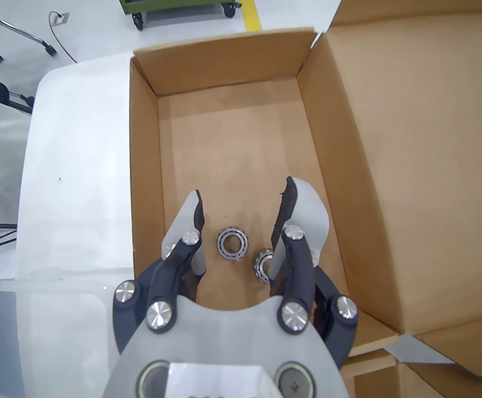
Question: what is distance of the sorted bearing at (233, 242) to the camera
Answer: 20.6 cm

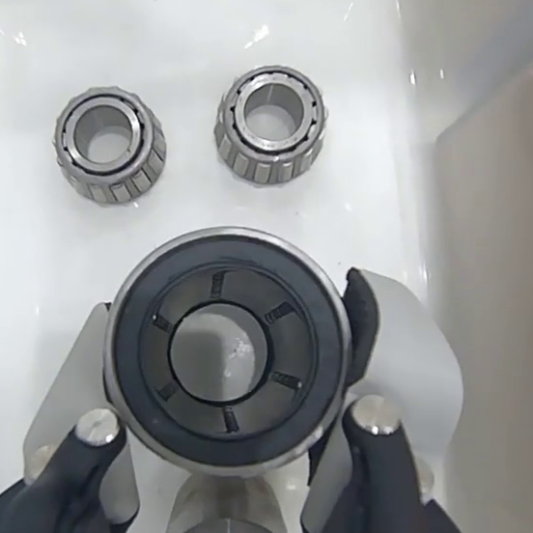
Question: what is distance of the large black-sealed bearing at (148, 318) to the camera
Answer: 10.2 cm

